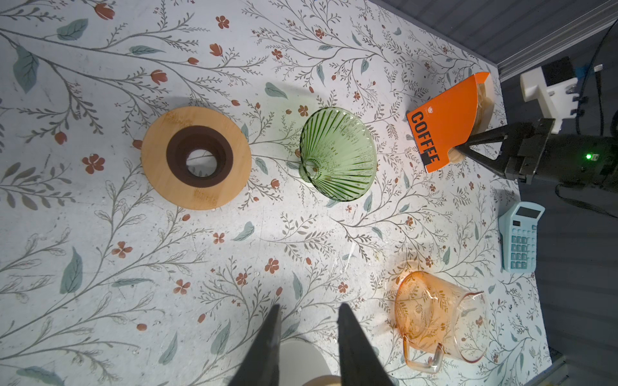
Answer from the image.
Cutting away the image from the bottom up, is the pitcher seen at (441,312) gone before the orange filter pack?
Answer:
Yes
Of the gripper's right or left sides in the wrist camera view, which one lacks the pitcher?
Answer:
Left
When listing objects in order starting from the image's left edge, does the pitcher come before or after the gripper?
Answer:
After
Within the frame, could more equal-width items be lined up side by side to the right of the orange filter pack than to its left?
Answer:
No
